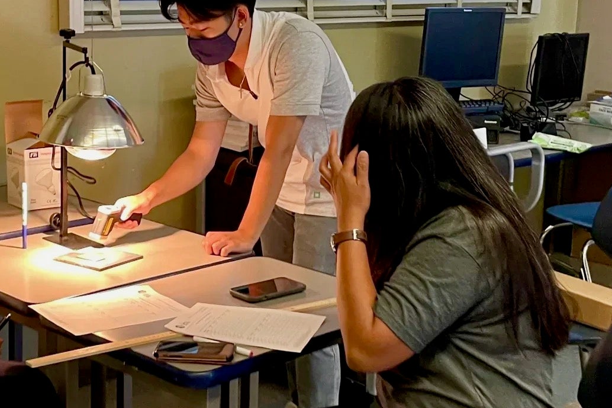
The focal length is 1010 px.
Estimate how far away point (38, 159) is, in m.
2.81
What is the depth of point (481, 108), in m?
4.13
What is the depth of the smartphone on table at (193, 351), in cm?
179.9
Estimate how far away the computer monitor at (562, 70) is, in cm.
441.4
